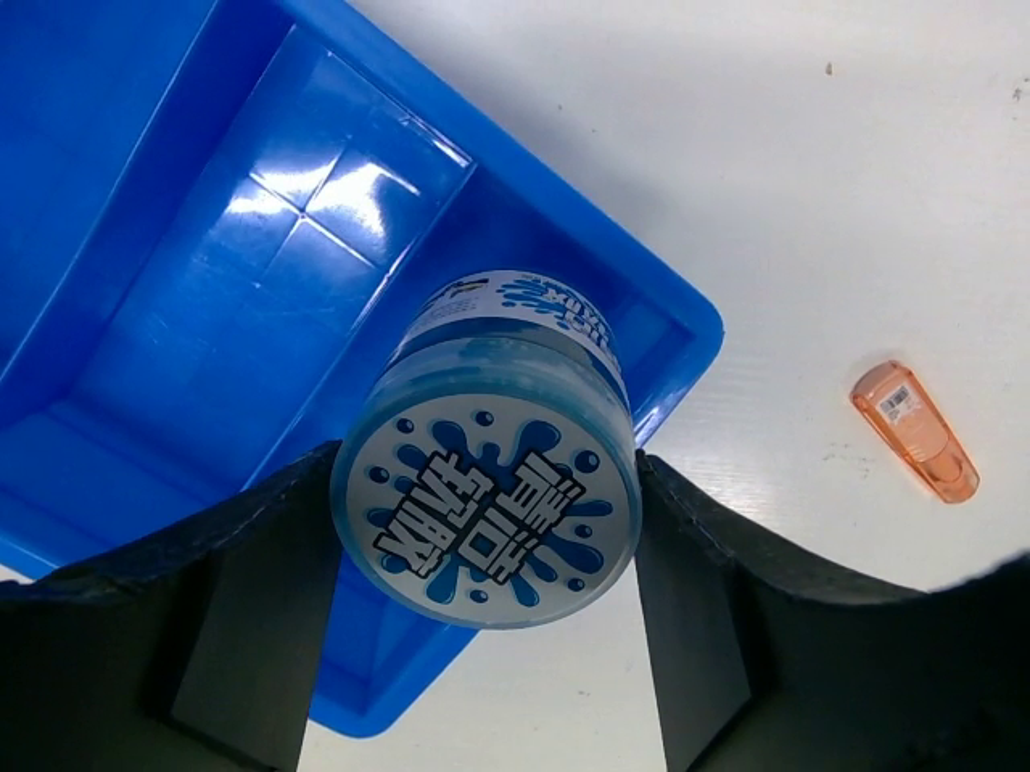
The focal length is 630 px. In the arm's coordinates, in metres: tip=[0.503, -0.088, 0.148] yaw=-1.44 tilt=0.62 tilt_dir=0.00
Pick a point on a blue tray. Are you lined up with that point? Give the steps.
Blue tray: at (245, 185)
Going straight down, the gripper lands at: (489, 462)
Error right in the picture ≈ -0.088 m
Error up in the picture ≈ 0.067 m
Picture right, in the arm's axes = (cos(yaw), sin(yaw)) = (cos(-1.44), sin(-1.44)) = (0.130, -0.991)
Picture up, in the arm's axes = (-sin(yaw), cos(yaw)) = (0.991, 0.130)
Move = error right × picture right + error up × picture up = -0.088 × (0.130, -0.991) + 0.067 × (0.991, 0.130) = (0.055, 0.096) m
Goal = tip + move = (0.503, -0.088) + (0.055, 0.096) = (0.558, 0.008) m
Length of the move = √(0.055² + 0.096²) = 0.111 m
Lined up (within 0.02 m)? 0.111 ≥ 0.02, so no
